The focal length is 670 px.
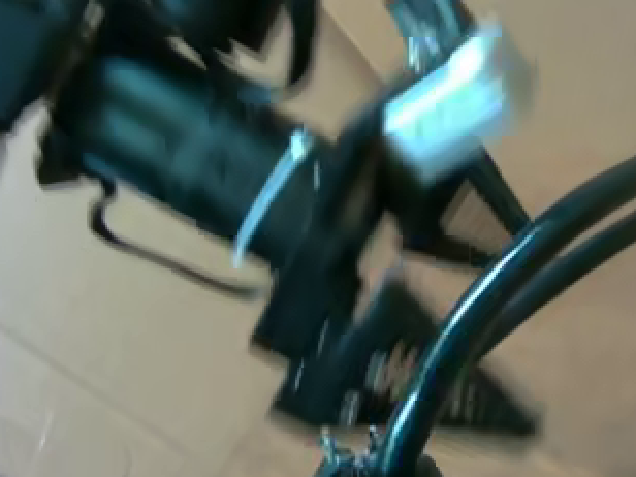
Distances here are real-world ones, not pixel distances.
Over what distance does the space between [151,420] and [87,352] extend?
0.13 m

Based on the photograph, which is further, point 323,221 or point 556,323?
point 556,323

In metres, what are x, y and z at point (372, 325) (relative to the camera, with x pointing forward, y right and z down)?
(0.195, 0.017, 0.025)

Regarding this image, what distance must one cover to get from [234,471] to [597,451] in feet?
1.96

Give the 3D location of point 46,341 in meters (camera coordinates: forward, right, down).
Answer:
(0.927, -0.352, 0.136)

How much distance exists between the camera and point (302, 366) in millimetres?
220

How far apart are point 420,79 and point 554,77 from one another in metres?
0.63

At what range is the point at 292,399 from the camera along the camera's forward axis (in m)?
0.22

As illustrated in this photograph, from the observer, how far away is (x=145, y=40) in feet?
0.83

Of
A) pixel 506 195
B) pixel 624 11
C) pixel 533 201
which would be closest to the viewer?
pixel 506 195

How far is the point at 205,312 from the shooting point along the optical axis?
101.4 centimetres

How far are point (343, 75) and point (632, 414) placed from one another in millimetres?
717

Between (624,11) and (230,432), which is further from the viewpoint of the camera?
(230,432)

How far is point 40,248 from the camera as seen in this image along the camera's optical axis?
0.92 meters

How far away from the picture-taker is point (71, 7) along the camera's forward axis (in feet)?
0.76

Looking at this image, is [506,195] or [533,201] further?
[533,201]

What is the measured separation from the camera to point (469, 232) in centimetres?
30.4

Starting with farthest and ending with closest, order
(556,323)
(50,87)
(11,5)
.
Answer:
(556,323) > (50,87) > (11,5)

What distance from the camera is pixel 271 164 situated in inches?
9.46

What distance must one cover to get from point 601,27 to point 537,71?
122 millimetres

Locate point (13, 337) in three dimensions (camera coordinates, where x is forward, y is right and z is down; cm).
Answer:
(91.1, -38.7, 12.8)

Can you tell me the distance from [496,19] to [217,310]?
571mm

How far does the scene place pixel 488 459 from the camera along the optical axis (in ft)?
2.06
